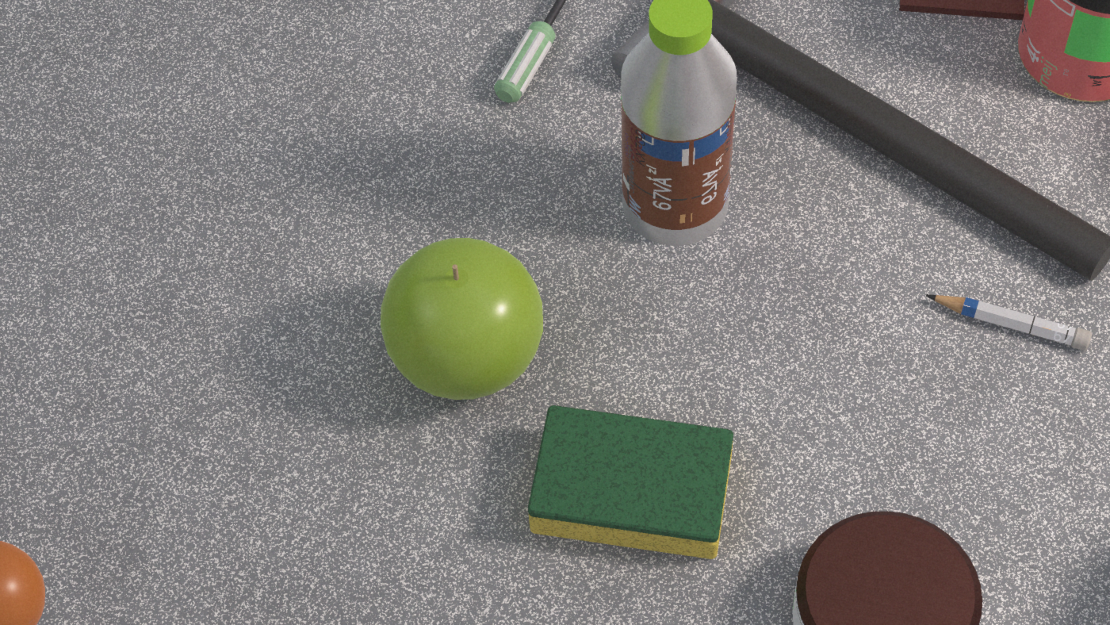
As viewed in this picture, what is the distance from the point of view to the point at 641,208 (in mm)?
1053

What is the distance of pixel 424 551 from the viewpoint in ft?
3.215

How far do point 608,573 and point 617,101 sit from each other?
28.7 cm

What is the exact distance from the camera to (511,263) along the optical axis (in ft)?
3.250

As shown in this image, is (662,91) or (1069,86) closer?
(662,91)

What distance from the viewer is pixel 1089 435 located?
1001 millimetres

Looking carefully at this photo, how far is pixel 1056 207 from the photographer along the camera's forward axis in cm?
104.5

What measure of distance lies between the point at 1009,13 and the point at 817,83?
0.431ft

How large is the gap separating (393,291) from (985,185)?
31.7 centimetres

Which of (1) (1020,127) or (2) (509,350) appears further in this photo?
(1) (1020,127)

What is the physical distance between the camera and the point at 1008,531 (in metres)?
0.975

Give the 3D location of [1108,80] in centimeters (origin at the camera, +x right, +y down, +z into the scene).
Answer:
(30.0, -12.5, 109.0)

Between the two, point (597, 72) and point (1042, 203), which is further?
point (597, 72)

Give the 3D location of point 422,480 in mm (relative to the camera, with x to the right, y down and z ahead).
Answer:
(-66, 83, 1001)

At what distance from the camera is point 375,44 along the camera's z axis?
1149mm

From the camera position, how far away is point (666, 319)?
104.5 cm

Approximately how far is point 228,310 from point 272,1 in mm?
212
